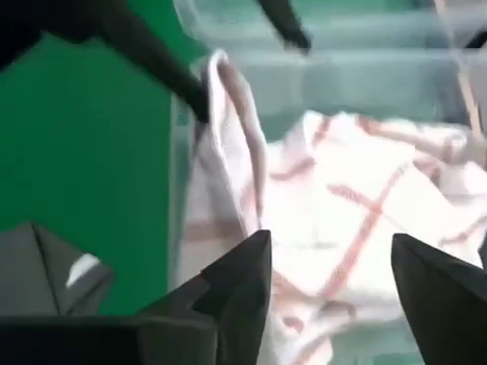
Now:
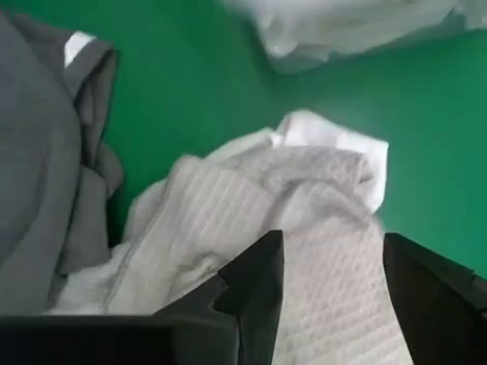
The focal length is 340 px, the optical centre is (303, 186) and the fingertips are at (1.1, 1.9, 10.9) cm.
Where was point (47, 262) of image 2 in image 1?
out of view
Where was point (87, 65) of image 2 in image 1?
[88, 282]
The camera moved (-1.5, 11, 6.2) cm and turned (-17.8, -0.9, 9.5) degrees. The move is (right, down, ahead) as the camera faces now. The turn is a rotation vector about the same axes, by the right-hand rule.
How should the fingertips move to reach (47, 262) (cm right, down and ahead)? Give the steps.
In image 1: out of view, so can't triangulate
Estimated depth ≈ 20.6 cm
Right of the camera ≈ -15.7 cm
Down from the camera ≈ 4.6 cm
From the fingertips = (right, down, depth) − fingertips = (-15.7, 4.6, 20.6) − (1.1, 1.9, 10.9) = (-16.8, 2.7, 9.7) cm
Would closing now pinch that exact spot? no
